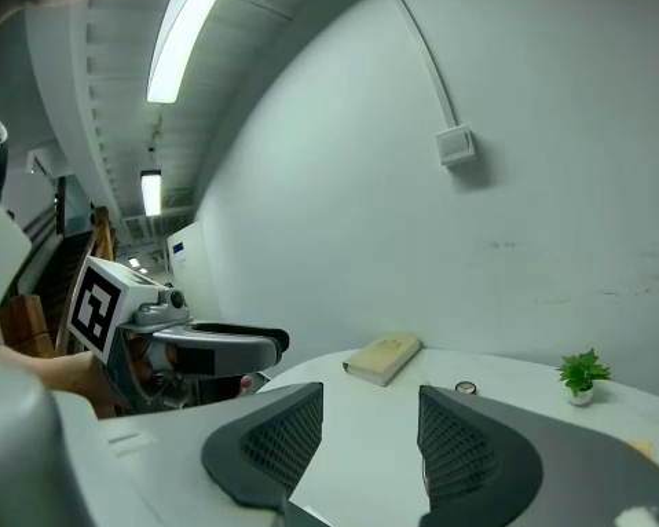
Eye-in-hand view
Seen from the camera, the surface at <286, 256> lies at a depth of 115.0 cm.
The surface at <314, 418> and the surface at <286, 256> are 109.4 cm apart.
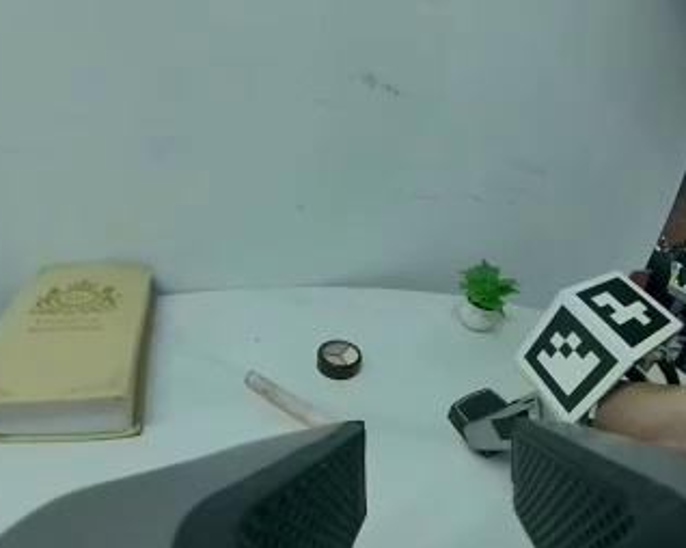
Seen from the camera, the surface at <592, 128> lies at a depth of 62.6 cm.
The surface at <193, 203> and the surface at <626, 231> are 145.8 cm apart.
